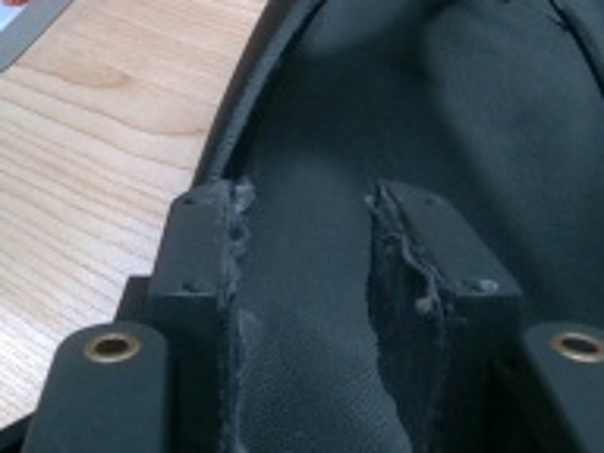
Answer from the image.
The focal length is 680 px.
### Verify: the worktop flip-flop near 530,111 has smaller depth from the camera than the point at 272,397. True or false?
false

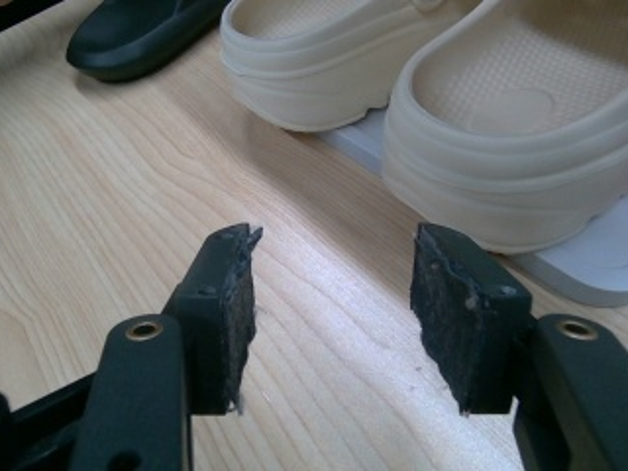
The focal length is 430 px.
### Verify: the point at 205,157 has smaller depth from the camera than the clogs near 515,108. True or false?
false

